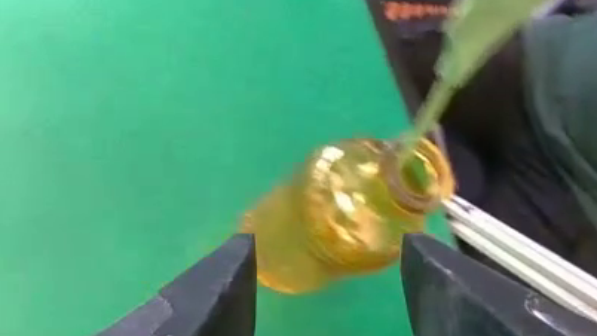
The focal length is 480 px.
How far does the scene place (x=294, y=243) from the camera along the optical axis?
243mm

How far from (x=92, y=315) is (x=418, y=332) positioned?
185mm

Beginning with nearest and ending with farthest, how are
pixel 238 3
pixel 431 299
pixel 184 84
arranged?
pixel 431 299
pixel 184 84
pixel 238 3

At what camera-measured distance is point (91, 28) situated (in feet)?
0.929

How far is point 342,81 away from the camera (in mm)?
369

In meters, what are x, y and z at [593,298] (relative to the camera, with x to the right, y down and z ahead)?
(0.174, 0.077, 0.286)

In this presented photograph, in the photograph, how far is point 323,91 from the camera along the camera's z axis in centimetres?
35.4

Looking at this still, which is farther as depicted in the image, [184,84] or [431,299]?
[184,84]

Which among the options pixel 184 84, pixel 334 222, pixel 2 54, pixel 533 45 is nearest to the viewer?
pixel 334 222

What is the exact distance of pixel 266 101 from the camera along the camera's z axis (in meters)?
0.325

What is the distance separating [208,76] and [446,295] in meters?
0.256

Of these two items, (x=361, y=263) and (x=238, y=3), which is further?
(x=238, y=3)

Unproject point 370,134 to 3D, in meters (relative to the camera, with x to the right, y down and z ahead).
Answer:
(0.053, -0.025, 0.359)

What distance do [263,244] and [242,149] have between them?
0.216 feet

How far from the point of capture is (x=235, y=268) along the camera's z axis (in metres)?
0.083

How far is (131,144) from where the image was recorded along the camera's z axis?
0.880 feet

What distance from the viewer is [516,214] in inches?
30.62

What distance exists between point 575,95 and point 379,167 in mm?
679

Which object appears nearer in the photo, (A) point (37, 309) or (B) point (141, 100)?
(A) point (37, 309)

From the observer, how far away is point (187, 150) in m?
0.283

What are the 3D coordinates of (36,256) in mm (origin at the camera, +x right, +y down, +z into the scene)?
(-126, 42, 225)

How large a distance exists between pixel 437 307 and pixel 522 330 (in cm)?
2.3
